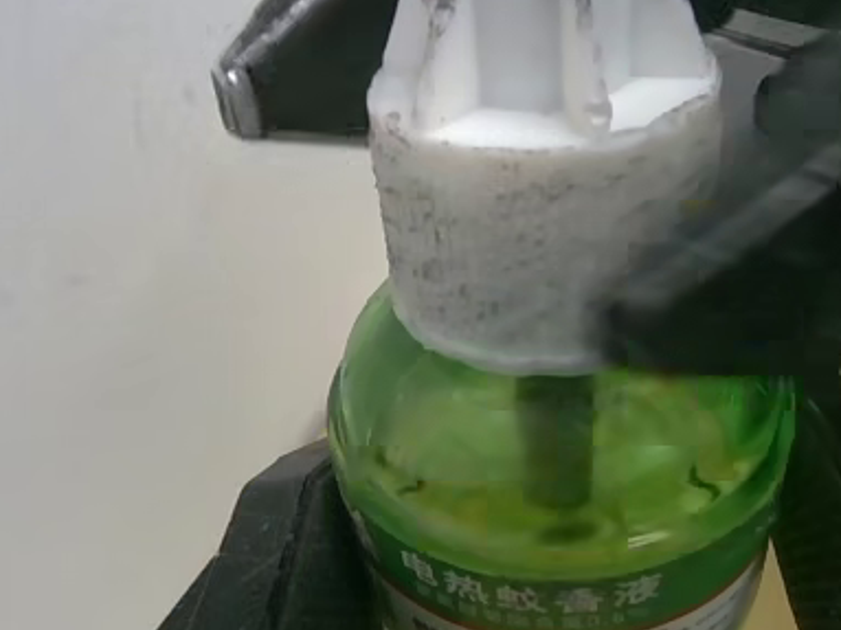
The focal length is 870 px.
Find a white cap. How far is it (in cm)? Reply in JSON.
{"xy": [547, 110], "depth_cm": 5.7}
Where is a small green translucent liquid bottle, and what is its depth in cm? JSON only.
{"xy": [563, 530], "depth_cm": 6.8}
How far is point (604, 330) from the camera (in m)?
0.061
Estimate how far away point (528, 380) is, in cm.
6.6
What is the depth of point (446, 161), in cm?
5.7
